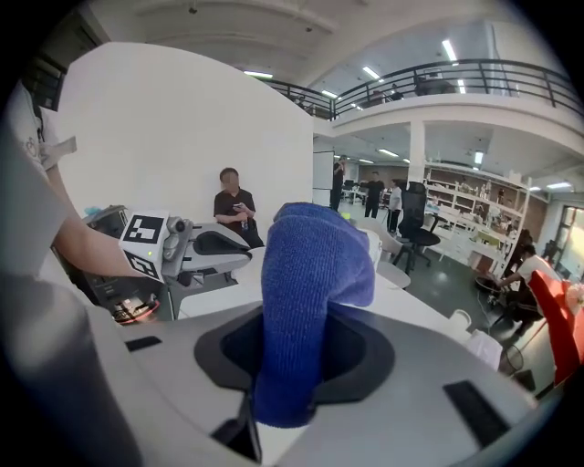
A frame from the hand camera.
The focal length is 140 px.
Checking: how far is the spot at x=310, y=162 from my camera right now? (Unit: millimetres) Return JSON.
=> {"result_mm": 1902}
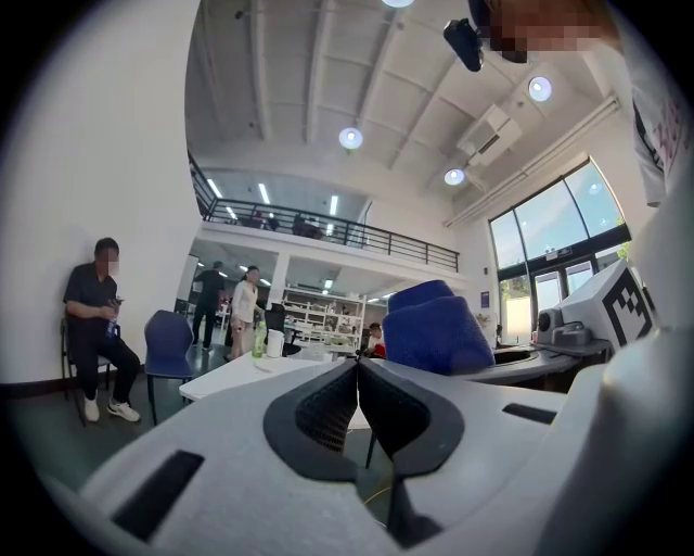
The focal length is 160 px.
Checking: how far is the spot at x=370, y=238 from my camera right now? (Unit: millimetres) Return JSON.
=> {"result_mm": 4486}
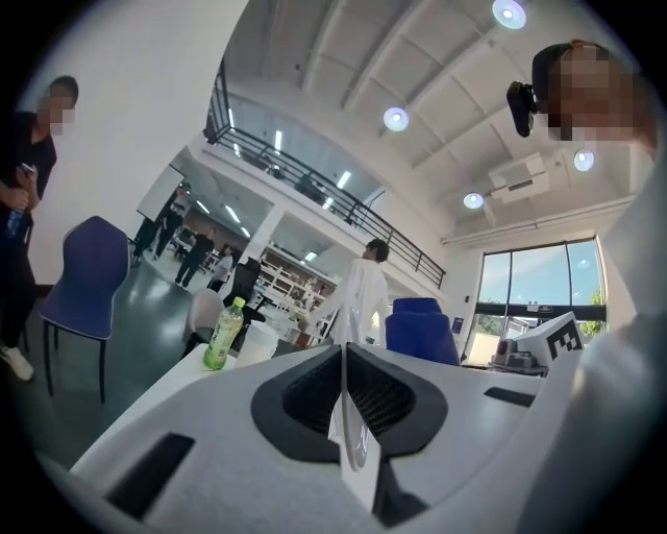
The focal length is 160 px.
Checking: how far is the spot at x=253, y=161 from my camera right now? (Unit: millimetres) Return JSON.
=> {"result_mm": 3078}
